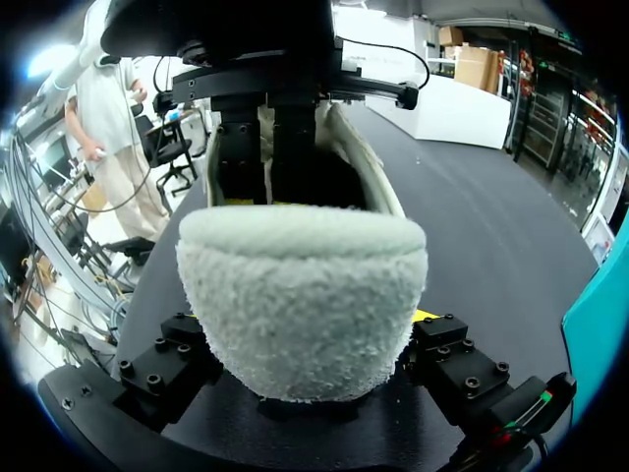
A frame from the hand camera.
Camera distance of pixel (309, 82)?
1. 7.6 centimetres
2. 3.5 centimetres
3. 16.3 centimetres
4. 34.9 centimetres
1
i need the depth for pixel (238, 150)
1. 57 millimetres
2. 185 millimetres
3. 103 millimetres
3
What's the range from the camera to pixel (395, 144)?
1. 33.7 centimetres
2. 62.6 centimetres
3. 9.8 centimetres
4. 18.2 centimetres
1
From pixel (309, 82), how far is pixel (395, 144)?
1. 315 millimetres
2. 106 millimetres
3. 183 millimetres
1
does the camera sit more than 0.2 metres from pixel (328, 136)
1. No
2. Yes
1
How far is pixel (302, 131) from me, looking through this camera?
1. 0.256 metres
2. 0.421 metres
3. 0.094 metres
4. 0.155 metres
3
